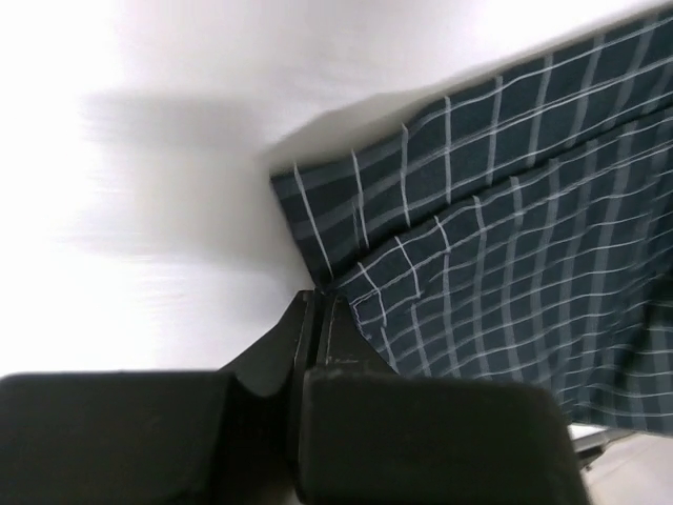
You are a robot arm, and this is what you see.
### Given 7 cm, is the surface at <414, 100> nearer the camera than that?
No

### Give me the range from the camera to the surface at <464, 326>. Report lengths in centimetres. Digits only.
20.3

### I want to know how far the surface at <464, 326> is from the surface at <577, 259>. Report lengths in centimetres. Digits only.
6.3

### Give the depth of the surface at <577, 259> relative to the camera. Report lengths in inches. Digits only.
7.8

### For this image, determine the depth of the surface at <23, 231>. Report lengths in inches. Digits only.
4.5

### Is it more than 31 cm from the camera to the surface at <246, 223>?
No

